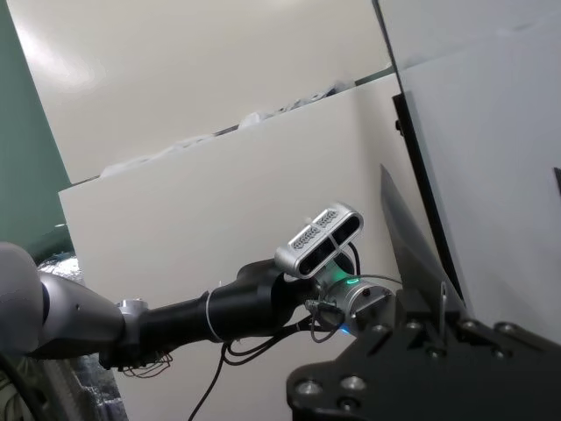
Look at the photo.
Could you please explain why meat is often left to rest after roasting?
Resting lets the juices settle back through the meat, so less is lost when it is carved.
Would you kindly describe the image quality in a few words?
Slightly soft and a bit grainy
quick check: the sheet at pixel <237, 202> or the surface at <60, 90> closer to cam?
the sheet at pixel <237, 202>
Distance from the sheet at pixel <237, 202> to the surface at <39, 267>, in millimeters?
approximately 479 millimeters
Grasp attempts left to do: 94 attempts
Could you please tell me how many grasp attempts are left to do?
There are 94 attempts left to do.
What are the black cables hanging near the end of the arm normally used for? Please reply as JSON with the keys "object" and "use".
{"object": "black cables", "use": "carrying power or data"}
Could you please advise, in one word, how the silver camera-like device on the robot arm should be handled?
Gently
